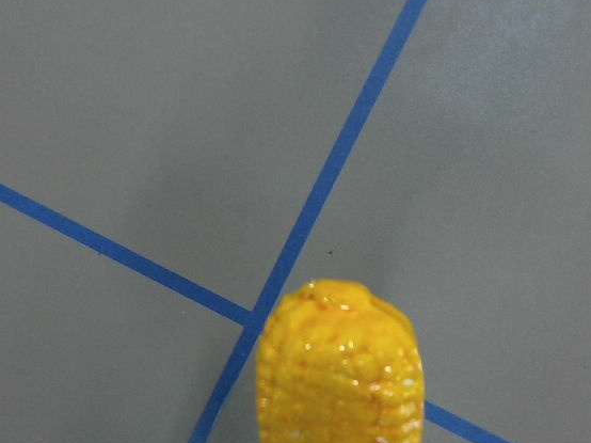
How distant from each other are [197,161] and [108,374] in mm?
141

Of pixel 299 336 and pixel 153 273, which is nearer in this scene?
pixel 299 336

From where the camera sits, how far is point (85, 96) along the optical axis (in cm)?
29.2

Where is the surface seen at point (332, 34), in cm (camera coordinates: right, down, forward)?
(2.1, -10.6, 27.9)

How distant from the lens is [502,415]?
282 millimetres

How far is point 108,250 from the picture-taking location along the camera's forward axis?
0.971ft

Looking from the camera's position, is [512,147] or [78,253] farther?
[78,253]

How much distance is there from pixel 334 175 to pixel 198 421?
0.552 ft

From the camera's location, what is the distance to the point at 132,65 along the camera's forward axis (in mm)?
289

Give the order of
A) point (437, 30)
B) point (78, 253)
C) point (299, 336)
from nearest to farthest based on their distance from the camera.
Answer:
point (299, 336) < point (437, 30) < point (78, 253)

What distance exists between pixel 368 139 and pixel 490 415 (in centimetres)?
17.3

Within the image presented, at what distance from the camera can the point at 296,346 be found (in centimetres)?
18.2

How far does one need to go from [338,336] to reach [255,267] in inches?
4.58

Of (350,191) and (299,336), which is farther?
(350,191)

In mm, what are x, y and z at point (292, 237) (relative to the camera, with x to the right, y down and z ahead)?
(-2, 9, 287)

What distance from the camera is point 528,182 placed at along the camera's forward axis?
0.28 m

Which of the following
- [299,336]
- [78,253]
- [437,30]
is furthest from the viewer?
[78,253]

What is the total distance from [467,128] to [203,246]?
16.6 cm

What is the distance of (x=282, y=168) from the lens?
28.5cm

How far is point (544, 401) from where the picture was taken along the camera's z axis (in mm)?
280

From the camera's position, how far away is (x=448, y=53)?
275 millimetres

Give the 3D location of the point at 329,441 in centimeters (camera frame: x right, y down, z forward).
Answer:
(1.2, 7.9, 17.6)

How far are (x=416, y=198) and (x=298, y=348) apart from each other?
0.13 metres
